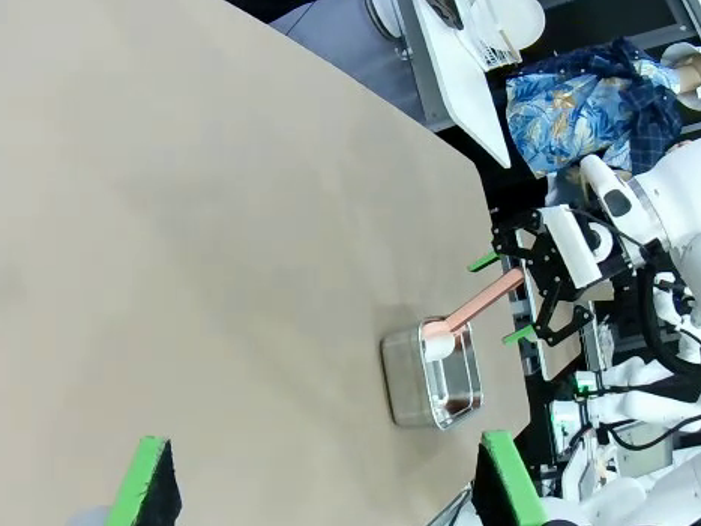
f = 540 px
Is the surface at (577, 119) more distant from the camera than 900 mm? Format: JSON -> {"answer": true}
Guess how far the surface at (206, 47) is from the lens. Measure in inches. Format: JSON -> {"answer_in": 18.4}
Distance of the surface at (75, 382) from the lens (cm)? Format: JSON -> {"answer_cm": 28.2}
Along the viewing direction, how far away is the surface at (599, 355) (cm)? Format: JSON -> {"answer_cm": 298.6}
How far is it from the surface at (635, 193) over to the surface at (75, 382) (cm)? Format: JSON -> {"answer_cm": 52.0}
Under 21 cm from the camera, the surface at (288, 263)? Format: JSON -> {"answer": false}
